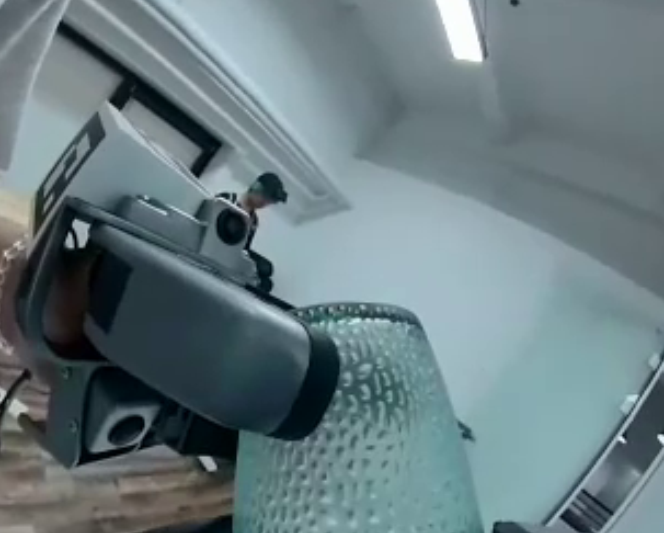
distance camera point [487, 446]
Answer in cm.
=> 174.5
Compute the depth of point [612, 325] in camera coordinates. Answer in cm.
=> 165.4
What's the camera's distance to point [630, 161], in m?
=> 2.044
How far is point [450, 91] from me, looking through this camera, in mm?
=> 2847
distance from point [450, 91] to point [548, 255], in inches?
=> 68.3
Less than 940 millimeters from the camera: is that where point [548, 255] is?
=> no
